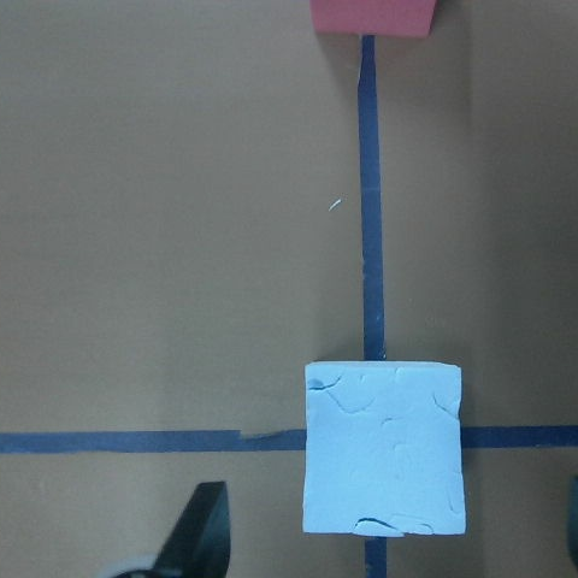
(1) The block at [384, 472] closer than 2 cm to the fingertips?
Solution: No
